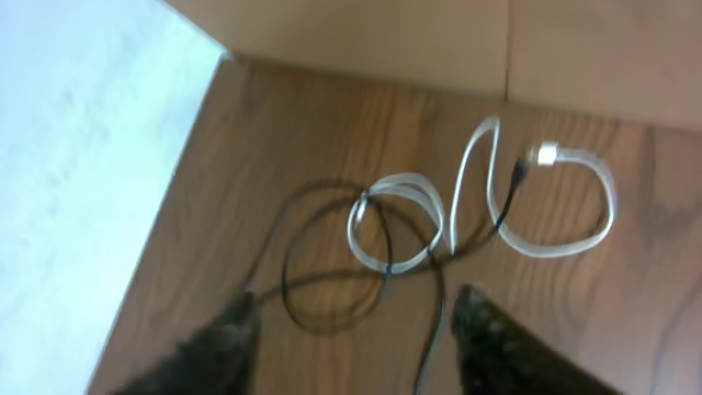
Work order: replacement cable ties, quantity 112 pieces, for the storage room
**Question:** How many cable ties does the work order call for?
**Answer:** 112 pieces

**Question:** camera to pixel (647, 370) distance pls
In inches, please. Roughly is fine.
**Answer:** 11

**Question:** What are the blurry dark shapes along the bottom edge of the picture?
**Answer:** They look like the tips of the gripper's fingers.

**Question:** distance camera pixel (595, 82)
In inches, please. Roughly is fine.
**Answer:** 11

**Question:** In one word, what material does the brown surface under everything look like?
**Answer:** Wood

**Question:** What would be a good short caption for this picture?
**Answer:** Loose cords on a brown surface

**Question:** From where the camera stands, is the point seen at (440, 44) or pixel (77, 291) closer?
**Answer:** point seen at (440, 44)

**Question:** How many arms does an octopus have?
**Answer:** An octopus has eight arms.

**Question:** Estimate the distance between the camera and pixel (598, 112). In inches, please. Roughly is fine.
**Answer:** 13

